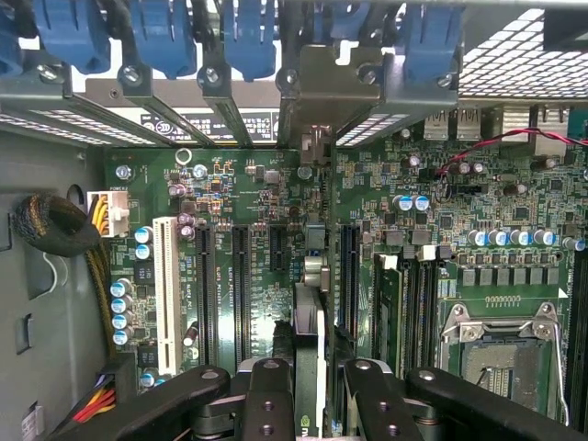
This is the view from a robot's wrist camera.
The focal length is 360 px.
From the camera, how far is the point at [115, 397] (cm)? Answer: Depth: 18.7 centimetres.
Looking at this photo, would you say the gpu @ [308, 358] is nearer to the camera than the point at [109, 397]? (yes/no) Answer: yes
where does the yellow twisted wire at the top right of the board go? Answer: that twisted wire is red and black, not yellow, and it runs off the right edge
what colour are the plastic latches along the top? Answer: blue
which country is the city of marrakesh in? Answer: morocco
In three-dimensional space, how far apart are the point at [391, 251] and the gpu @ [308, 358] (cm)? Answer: It's about 10.2 centimetres.
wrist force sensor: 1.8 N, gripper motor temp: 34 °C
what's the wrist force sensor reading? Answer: 1.8 N
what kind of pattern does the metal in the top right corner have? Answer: a mesh of small holes
